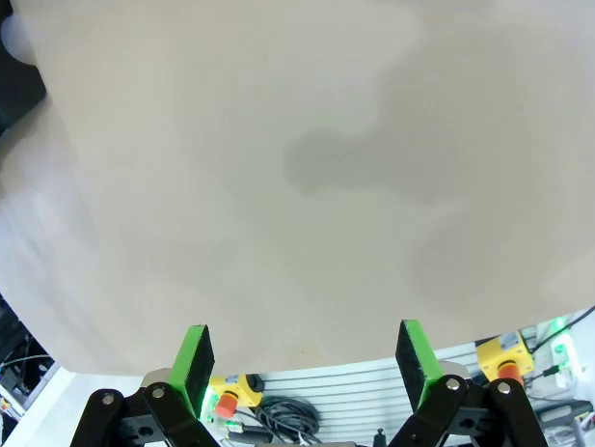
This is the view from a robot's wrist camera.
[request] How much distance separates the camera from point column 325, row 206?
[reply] 277 mm
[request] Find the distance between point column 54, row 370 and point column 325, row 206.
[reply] 2828 mm
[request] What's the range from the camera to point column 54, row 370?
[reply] 2057 mm
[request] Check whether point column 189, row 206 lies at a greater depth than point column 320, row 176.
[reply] Yep
